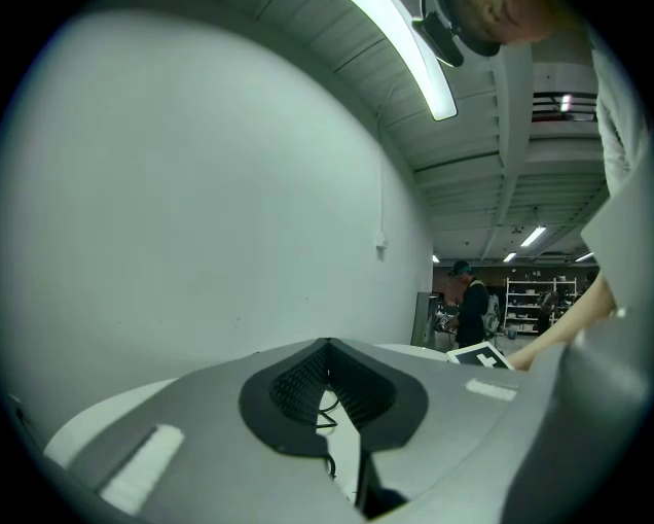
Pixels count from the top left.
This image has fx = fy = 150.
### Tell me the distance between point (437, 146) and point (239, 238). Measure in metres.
2.175

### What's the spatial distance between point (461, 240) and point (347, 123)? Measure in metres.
4.364

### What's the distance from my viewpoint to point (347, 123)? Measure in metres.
0.800

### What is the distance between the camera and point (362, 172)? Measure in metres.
0.879

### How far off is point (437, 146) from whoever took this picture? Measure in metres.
1.309

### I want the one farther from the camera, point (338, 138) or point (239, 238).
point (338, 138)

